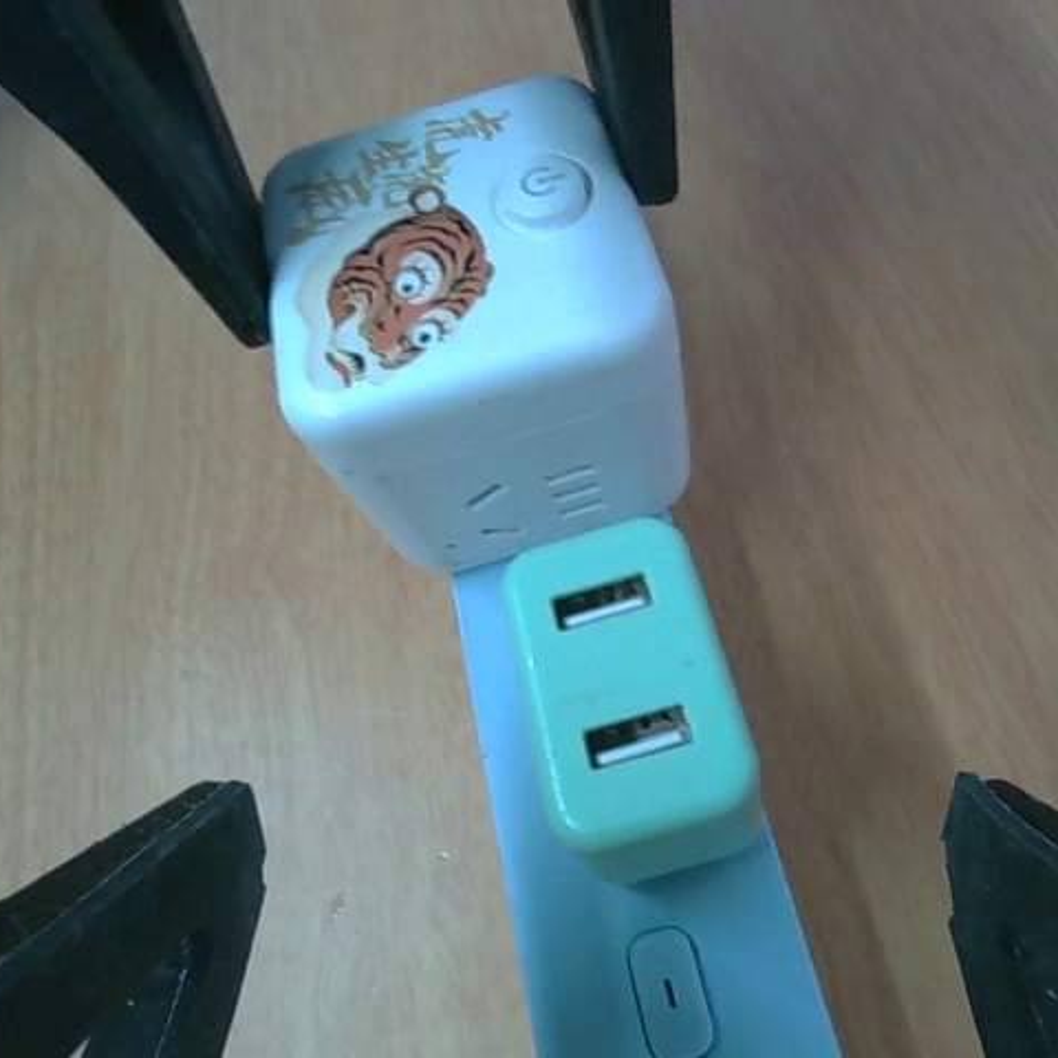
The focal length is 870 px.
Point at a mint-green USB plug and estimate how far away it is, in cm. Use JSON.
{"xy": [642, 748], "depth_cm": 10.2}
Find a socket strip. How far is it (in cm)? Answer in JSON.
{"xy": [589, 979], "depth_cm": 12.7}
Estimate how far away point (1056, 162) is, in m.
0.225
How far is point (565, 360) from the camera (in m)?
0.115
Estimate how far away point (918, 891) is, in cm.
15.5
